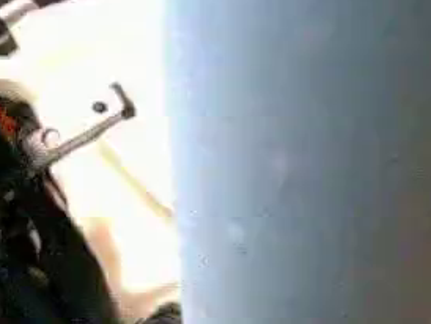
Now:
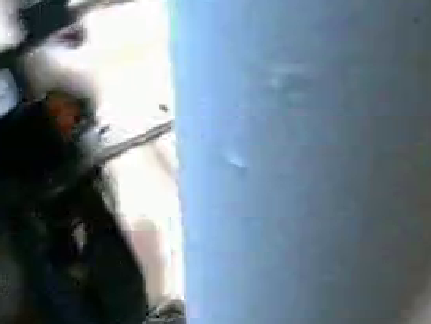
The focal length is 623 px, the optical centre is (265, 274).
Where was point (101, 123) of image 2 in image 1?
[43, 126]
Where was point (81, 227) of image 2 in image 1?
[35, 230]
